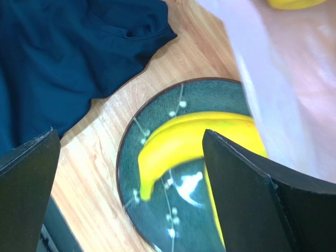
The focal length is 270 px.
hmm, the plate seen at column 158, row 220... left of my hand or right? right
